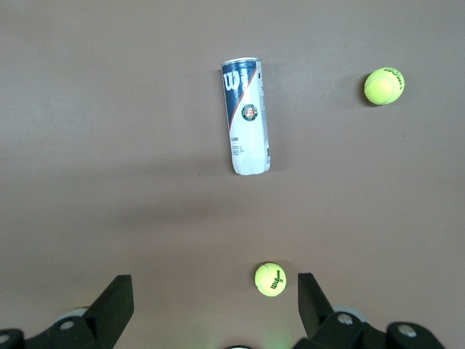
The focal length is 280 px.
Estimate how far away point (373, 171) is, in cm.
59.1
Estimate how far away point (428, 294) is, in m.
0.65
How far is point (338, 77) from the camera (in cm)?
55.2
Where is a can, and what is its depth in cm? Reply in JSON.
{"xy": [243, 75], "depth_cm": 49.1}
